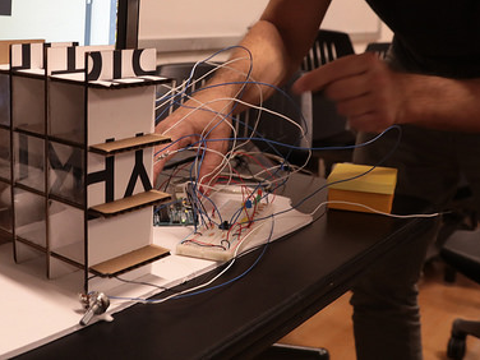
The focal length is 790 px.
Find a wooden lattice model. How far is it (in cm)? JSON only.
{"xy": [69, 156], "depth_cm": 73.8}
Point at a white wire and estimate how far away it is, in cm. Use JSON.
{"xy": [375, 211], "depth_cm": 95.7}
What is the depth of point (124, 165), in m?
0.746
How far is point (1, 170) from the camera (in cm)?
80.1
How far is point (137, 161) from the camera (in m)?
0.757
